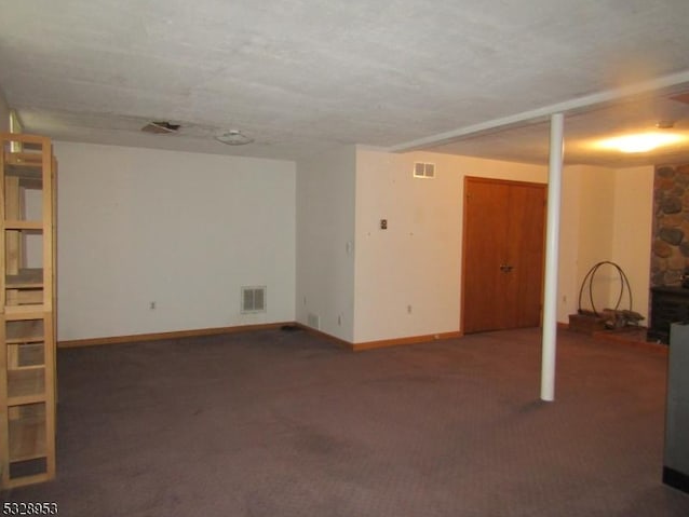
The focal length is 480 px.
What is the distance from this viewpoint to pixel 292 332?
22.5 feet

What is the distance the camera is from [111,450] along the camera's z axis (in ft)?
10.5

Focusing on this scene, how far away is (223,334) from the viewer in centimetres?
681

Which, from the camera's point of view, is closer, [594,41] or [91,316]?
[594,41]

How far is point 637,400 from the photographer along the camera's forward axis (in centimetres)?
423

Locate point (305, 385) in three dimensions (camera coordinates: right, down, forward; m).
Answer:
(-0.38, 1.21, 4.57)

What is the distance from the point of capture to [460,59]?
9.64ft

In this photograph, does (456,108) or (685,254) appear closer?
(456,108)

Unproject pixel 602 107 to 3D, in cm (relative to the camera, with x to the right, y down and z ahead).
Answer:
(200, -118, 373)

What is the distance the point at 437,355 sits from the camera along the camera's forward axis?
575 cm

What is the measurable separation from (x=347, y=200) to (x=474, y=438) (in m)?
3.42

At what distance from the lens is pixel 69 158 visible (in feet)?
19.4

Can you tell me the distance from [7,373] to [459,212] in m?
5.51

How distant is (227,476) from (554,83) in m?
3.37

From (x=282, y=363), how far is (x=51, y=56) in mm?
3562

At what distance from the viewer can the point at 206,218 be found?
6.71m

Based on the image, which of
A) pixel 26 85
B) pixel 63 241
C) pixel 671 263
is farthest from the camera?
pixel 671 263

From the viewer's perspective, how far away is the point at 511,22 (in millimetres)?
2410

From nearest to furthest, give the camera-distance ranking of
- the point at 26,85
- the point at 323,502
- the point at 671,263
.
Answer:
the point at 323,502, the point at 26,85, the point at 671,263

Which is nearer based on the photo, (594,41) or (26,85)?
(594,41)

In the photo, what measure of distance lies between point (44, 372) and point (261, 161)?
474 cm

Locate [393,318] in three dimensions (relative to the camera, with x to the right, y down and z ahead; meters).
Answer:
(0.64, 0.78, 6.23)

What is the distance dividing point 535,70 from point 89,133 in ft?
15.2
